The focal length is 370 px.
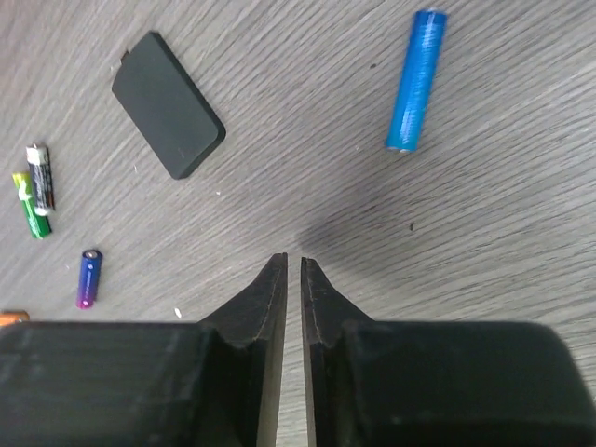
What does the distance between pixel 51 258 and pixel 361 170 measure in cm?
22.8

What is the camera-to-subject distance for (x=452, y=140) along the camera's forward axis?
0.400 ft

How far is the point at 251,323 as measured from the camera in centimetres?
8.2

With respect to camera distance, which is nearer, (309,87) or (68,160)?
(309,87)

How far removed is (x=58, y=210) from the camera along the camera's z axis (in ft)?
0.75

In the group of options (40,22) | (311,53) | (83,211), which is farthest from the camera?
(83,211)

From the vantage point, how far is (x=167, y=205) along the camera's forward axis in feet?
0.61

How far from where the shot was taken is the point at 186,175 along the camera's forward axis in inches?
6.81

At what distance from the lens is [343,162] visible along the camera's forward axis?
5.53 inches

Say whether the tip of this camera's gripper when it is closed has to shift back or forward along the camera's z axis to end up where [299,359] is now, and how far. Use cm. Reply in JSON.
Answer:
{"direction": "forward", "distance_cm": 3.0}

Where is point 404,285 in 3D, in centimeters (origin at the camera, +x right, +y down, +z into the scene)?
(4.2, 2.5, 14.4)

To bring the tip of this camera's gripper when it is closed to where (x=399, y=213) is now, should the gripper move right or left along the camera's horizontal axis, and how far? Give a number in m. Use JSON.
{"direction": "right", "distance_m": 0.040}

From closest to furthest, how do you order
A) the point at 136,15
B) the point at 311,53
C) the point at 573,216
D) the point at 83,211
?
the point at 573,216, the point at 311,53, the point at 136,15, the point at 83,211

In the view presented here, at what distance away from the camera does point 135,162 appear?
0.617ft

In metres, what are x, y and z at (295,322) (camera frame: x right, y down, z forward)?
(-0.002, 0.047, 0.173)

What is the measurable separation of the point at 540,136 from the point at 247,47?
10.9 centimetres

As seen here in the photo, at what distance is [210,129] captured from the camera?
0.515 ft

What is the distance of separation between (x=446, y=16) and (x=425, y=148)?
0.04 metres

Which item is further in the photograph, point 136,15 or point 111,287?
point 111,287

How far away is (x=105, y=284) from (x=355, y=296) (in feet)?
0.54

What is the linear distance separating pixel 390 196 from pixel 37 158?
20.3 cm

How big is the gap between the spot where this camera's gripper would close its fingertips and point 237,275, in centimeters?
4.2

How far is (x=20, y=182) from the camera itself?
223 mm

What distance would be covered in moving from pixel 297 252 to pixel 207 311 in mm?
70

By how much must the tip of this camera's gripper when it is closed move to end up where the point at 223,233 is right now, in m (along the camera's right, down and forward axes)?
(-0.034, -0.013, 0.027)

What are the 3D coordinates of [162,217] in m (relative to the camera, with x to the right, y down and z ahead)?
(-0.072, -0.003, 0.191)

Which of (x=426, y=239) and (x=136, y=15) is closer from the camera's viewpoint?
(x=426, y=239)
